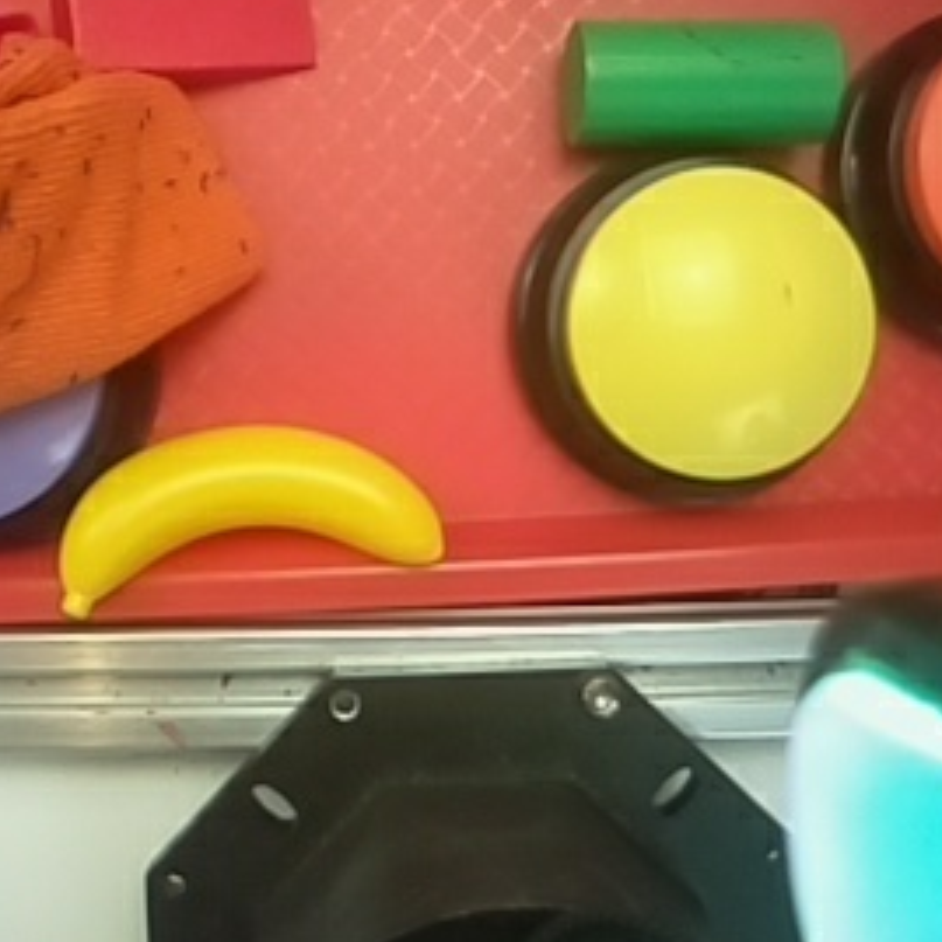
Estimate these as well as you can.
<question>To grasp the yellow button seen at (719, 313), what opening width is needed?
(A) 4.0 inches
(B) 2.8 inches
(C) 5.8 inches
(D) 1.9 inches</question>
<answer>B</answer>
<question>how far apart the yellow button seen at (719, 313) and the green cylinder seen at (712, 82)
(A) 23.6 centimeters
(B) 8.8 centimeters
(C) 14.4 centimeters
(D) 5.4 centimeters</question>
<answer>D</answer>
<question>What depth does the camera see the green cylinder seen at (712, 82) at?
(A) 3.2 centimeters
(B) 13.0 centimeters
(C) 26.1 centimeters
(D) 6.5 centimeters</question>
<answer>C</answer>
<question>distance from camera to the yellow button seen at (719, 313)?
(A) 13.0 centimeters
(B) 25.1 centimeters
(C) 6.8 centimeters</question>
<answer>B</answer>
